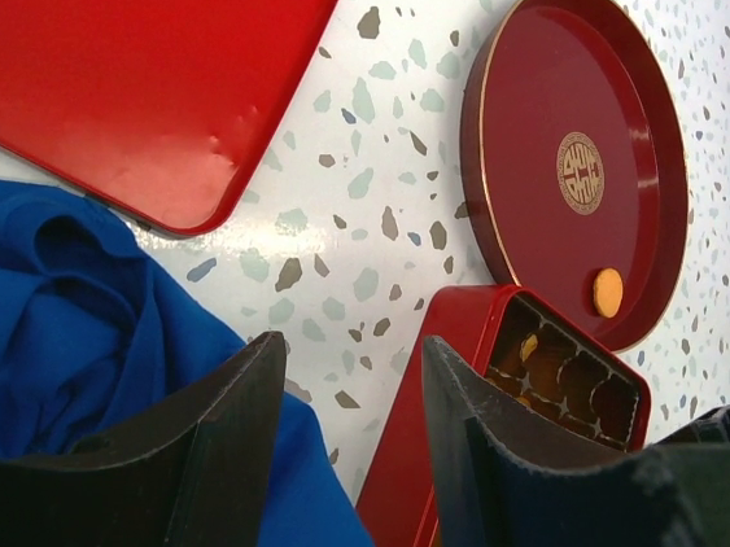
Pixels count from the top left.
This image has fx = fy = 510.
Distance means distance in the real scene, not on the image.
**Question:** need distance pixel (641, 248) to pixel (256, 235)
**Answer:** 15.3 in

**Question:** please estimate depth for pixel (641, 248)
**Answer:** 18.8 in

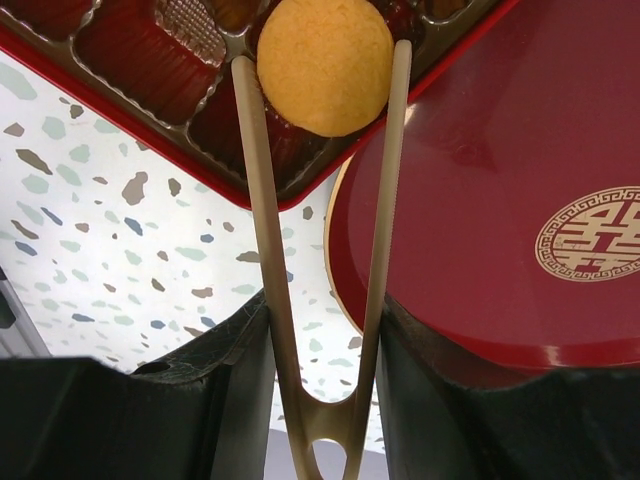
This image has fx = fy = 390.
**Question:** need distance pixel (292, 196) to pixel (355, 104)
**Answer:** 2.0 in

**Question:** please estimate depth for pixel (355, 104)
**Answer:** 4.2 in

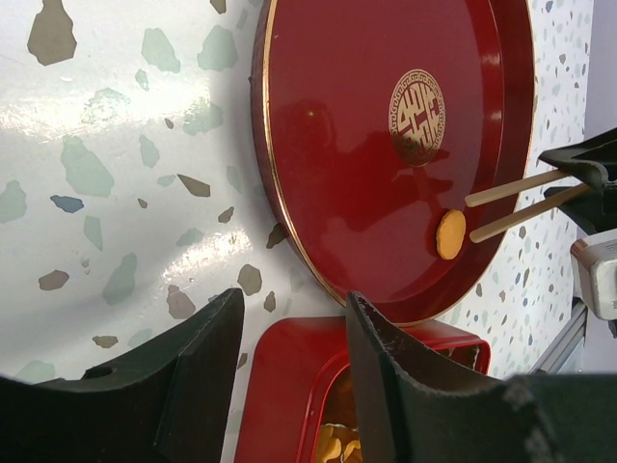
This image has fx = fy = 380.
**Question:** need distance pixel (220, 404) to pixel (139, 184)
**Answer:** 4.2 in

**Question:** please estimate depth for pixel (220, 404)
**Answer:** 4.2 in

